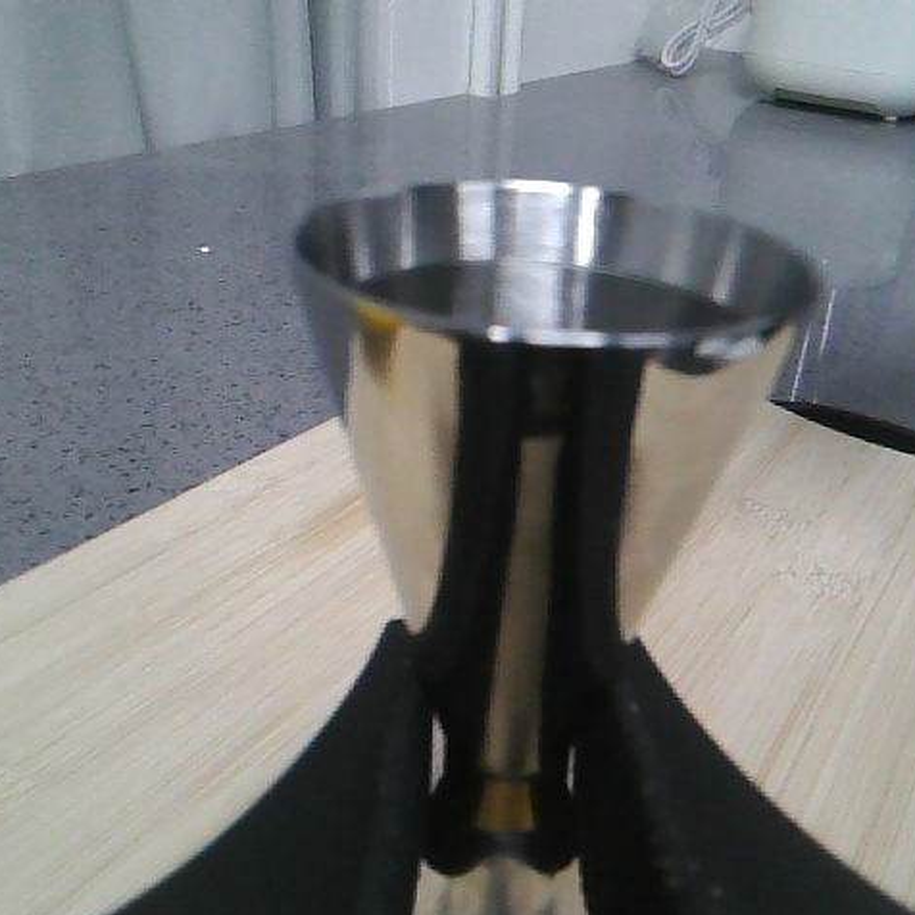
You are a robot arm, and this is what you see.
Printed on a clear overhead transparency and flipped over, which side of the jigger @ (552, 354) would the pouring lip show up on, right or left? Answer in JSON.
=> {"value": "left"}
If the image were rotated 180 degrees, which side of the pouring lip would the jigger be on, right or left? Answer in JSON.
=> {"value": "right"}
